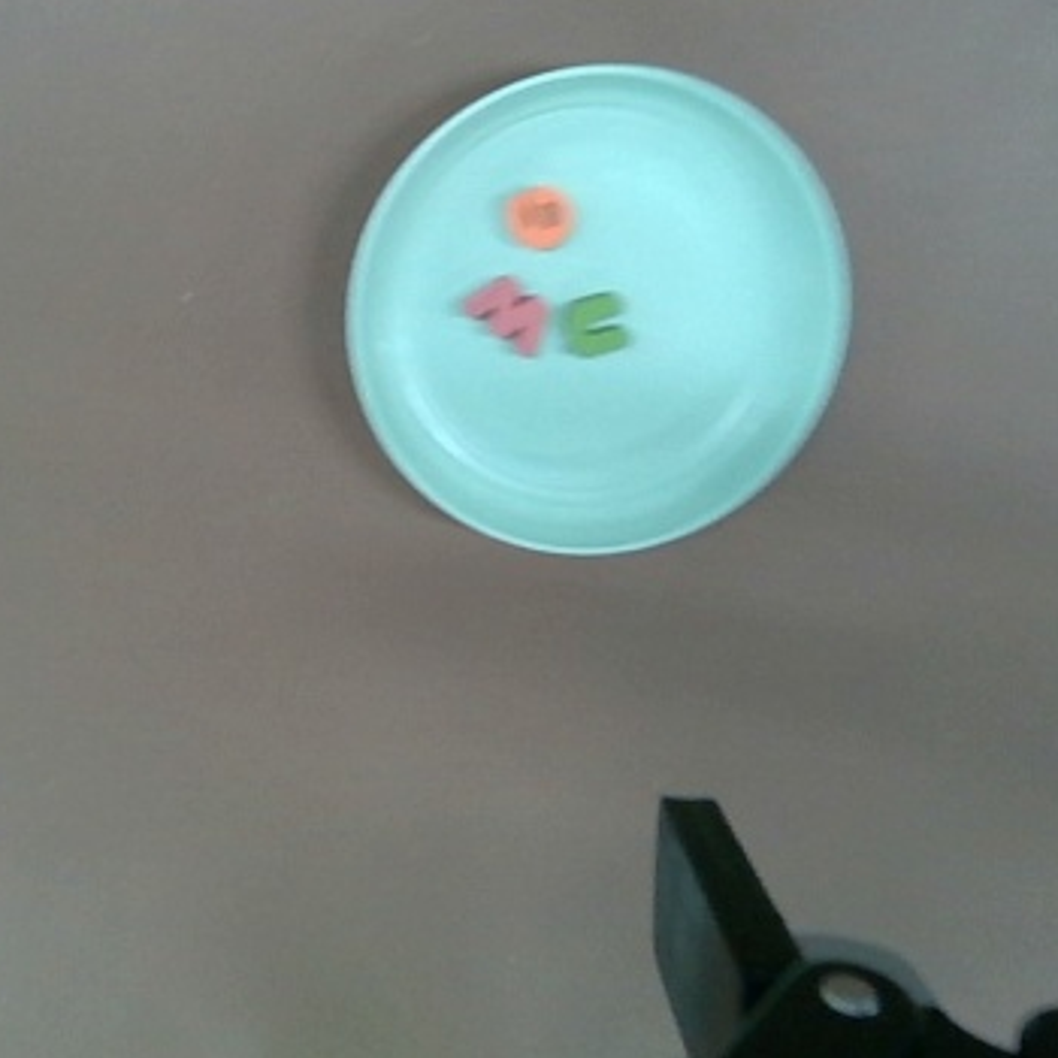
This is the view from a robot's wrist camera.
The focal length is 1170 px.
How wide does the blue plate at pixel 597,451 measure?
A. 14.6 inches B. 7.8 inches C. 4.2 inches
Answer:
B.
